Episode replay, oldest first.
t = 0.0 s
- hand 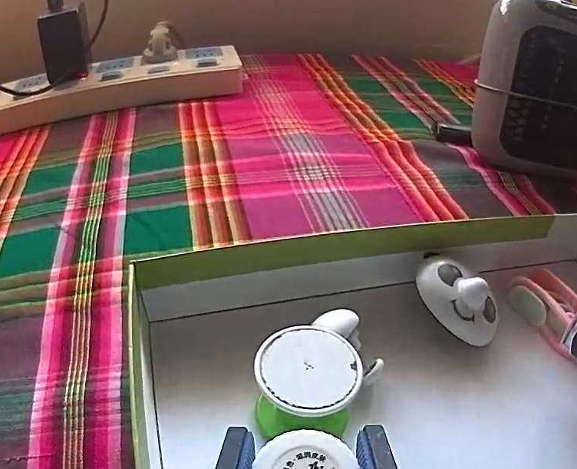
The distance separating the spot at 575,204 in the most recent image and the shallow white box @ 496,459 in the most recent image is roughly 22.2 centimeters.
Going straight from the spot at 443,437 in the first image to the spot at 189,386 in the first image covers 9.8 centimeters.
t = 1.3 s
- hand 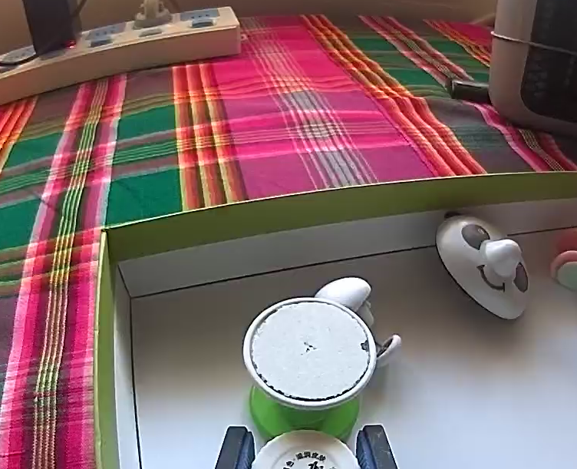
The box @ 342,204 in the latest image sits 16.6 centimeters from the camera.
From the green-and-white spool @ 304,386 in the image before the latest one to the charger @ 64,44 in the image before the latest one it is 36.0 centimeters.
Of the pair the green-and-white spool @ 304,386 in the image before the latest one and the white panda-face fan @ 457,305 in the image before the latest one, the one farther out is the white panda-face fan.
